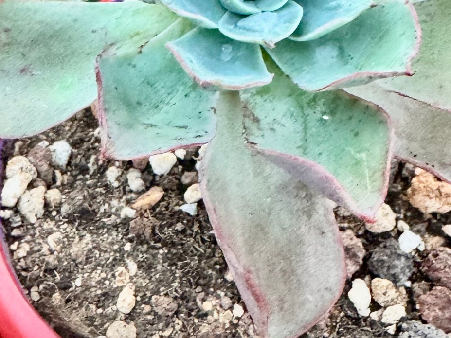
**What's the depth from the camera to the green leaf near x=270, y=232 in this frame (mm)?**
269

